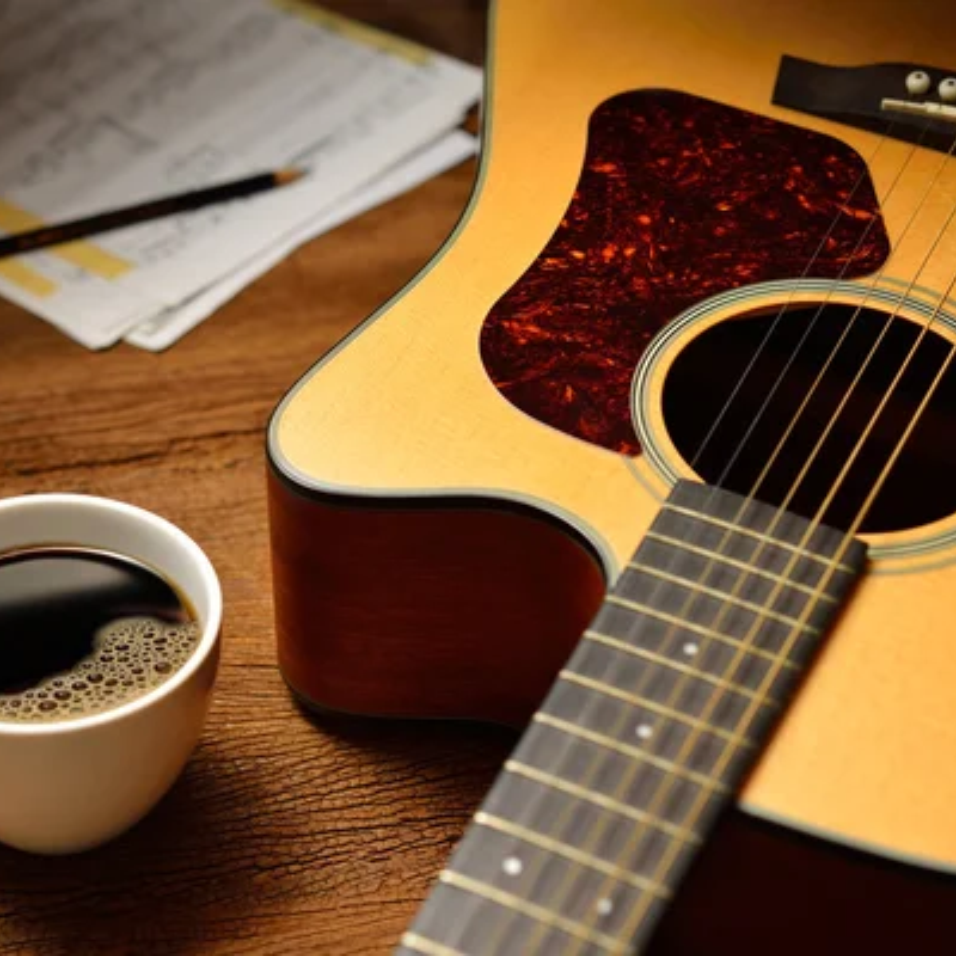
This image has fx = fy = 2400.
the pencil at [137, 213] rearward offset from the red tortoiseshell pickguard at [668, 249]: 18.0 cm
the white coffee cup distance to camera: 61.3 cm
estimated depth of the point at [299, 553]: 67.4 cm
depth at the point at [498, 364]: 68.8 cm
the point at [610, 548] distance from lens: 63.3 cm
